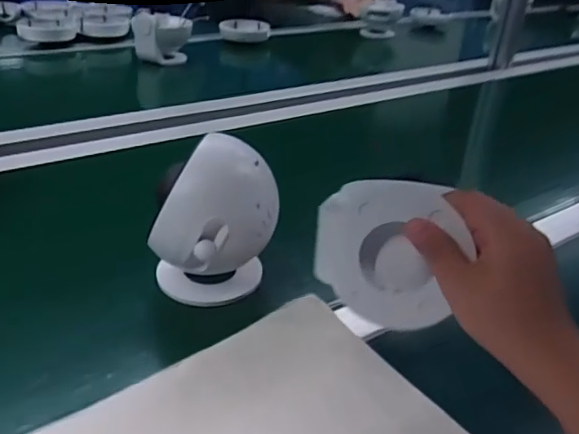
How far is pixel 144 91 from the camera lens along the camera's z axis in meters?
1.071

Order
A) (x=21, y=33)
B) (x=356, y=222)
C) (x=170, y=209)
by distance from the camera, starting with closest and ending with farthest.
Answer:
(x=356, y=222)
(x=170, y=209)
(x=21, y=33)

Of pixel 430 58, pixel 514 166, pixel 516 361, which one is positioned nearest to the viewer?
pixel 516 361

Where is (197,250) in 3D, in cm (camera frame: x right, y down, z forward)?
(-6.9, 2.6, 41.4)

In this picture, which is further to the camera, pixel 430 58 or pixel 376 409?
pixel 430 58

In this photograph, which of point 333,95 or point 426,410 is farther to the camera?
point 333,95

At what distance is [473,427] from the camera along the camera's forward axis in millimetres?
380

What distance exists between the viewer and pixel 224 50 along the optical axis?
1228 millimetres

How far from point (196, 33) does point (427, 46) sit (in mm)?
691

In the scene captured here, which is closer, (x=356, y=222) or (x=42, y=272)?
(x=356, y=222)

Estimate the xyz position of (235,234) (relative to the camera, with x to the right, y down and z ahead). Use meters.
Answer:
(-0.041, 0.013, 0.417)

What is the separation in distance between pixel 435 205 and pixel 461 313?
0.065 metres

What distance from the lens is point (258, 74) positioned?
1314mm

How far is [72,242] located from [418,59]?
4.016ft

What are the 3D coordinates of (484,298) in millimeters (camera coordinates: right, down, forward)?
(110, 46, 310)

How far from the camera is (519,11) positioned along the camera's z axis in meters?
1.079

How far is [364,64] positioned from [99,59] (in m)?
0.703

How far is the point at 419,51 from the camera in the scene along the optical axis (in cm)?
155.3

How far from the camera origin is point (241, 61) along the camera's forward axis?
4.153 ft

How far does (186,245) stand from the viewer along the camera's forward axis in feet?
1.355

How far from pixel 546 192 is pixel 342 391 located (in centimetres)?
159.4

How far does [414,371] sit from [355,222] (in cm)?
14.0

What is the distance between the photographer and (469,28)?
1.515 metres
